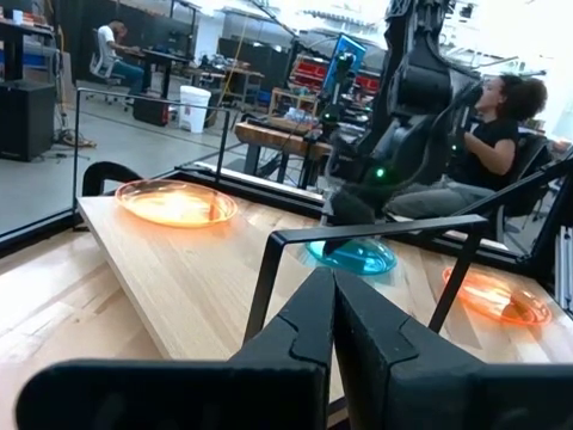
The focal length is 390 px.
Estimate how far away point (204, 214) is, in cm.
54.8
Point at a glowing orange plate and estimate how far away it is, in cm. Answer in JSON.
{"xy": [177, 203], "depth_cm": 56.7}
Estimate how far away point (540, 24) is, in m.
4.00
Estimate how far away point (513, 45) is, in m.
4.11
